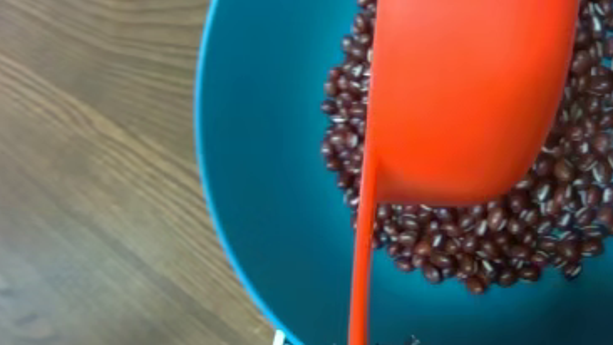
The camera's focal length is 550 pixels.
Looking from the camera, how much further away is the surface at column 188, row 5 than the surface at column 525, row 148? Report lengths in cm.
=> About 25.1 centimetres.
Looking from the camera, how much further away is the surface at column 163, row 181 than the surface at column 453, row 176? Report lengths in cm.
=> About 25.5 centimetres.
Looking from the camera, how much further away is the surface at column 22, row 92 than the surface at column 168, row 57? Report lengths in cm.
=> About 10.1 centimetres.
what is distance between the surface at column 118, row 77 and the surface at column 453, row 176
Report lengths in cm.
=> About 33.2 centimetres.
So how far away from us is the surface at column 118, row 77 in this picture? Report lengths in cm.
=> About 38.5 centimetres.
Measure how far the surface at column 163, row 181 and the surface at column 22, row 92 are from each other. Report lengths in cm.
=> About 18.4 centimetres.
